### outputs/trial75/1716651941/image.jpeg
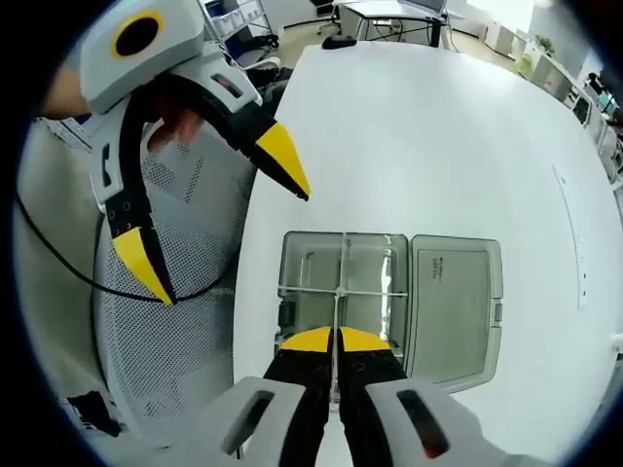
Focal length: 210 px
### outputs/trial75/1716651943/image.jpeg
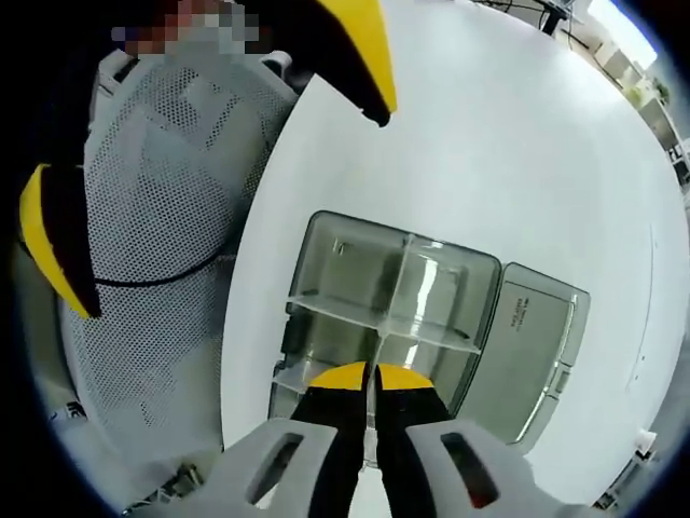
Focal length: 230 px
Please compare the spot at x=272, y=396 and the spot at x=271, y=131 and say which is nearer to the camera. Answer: The spot at x=272, y=396 is nearer.
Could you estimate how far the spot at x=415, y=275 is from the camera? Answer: It's roughly 166 millimeters from the lens.
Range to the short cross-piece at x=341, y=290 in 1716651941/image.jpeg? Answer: Close to 218 millimeters.
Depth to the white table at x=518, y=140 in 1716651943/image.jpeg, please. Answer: Depth: 164 millimeters.
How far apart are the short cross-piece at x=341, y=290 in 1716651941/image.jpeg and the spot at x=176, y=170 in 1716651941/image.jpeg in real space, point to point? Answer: They're about 252 millimeters apart.
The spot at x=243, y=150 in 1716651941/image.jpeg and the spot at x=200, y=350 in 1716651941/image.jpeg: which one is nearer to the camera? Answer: The spot at x=243, y=150 in 1716651941/image.jpeg is closer.
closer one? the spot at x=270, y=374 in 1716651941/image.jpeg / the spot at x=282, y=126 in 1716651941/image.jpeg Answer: The spot at x=270, y=374 in 1716651941/image.jpeg is closer to the camera.
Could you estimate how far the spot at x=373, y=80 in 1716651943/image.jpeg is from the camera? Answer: That's 43 millimeters.
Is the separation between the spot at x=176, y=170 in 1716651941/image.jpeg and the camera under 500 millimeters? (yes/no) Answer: Yes.
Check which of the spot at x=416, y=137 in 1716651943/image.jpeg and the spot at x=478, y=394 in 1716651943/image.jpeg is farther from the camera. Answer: I think the spot at x=416, y=137 in 1716651943/image.jpeg.
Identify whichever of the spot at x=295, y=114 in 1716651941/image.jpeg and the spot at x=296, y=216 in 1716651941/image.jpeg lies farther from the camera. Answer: The spot at x=295, y=114 in 1716651941/image.jpeg is deeper.
